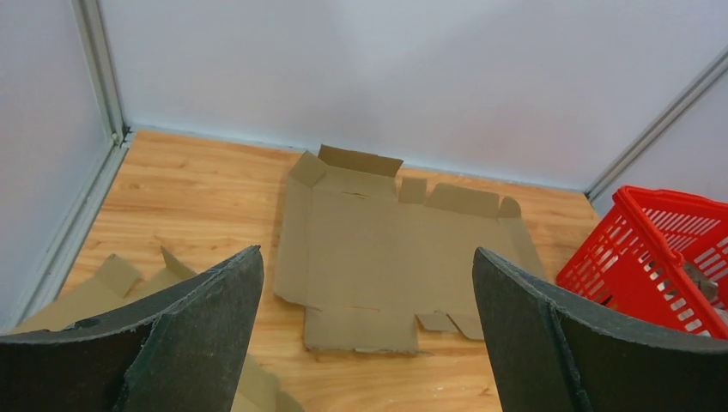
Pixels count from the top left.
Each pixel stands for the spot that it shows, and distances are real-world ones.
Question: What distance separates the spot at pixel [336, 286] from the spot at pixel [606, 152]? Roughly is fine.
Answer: ~81 cm

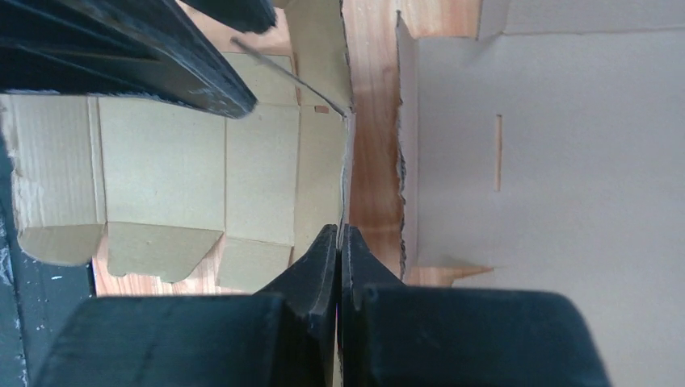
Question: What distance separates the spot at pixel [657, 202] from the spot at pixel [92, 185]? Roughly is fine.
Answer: ~45 cm

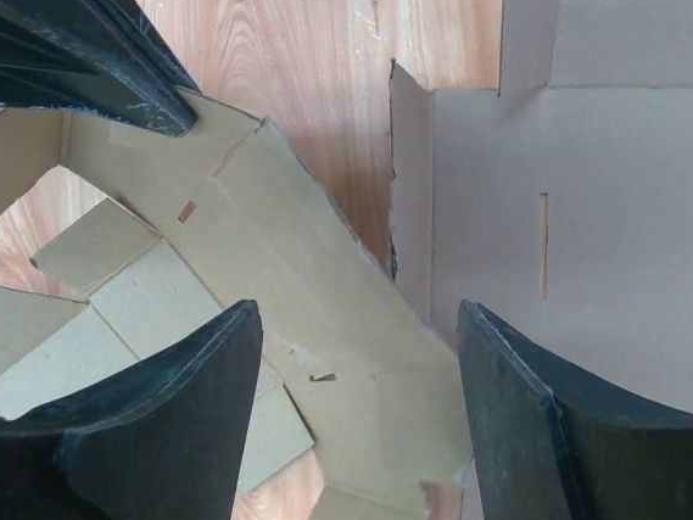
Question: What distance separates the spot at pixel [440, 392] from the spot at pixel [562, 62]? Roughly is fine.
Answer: ~20 cm

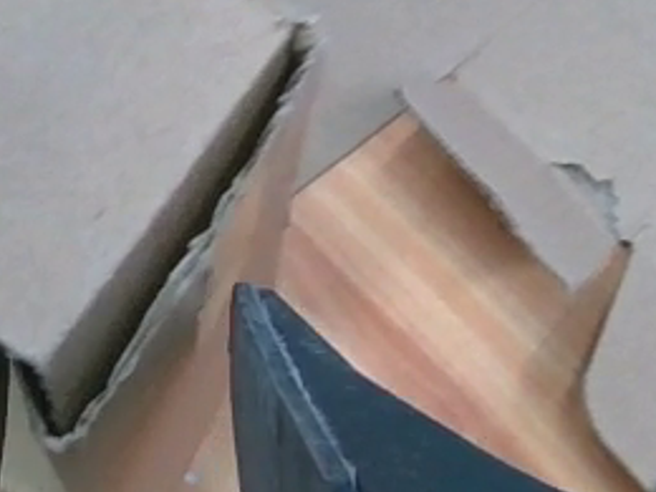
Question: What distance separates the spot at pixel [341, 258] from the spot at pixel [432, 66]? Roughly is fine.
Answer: ~6 cm

